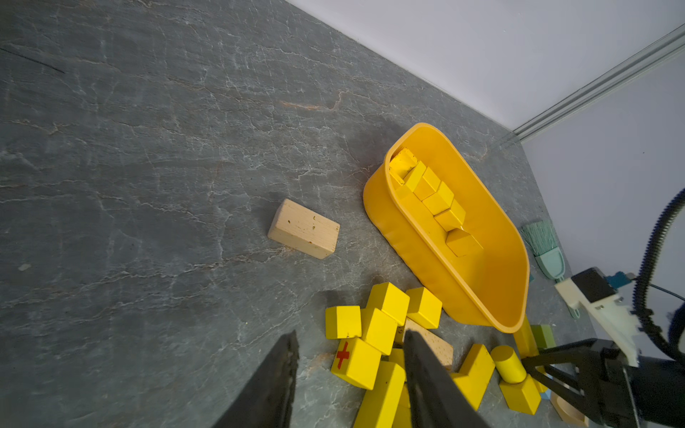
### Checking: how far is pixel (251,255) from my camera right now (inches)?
Roughly 9 inches.

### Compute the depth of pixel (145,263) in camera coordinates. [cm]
Roughly 18 centimeters.

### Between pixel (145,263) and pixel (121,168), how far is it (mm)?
Roughly 75 millimeters.

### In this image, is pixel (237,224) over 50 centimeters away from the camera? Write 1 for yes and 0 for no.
0

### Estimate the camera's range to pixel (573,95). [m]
Roughly 0.64 meters.

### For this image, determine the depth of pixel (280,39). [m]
Roughly 0.33 meters.

